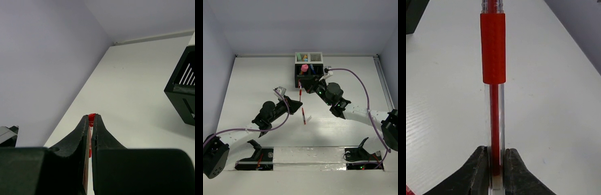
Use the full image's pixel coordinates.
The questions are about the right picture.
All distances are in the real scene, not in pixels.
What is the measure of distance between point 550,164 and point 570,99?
0.585ft

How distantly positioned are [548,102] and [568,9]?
1.215 ft

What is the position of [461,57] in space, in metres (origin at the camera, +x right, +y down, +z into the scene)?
(-0.065, -0.061, 0.417)

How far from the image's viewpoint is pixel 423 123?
317mm

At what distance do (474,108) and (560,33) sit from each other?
1.278 ft

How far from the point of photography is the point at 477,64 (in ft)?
1.41

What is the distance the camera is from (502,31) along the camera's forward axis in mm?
108

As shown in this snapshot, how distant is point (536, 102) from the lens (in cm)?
46.6

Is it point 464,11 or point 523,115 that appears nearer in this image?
point 523,115

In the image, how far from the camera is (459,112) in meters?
0.36

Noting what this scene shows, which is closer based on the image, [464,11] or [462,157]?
[462,157]

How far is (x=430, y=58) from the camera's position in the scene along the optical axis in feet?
1.24

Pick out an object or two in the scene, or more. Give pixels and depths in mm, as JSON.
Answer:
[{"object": "red pen", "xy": [493, 59], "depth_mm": 110}]

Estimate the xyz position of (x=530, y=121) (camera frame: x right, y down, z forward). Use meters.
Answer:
(0.044, 0.040, 0.428)

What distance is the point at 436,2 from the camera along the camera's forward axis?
453 mm

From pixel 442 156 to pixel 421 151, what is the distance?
0.082ft

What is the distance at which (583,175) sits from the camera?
0.43 m
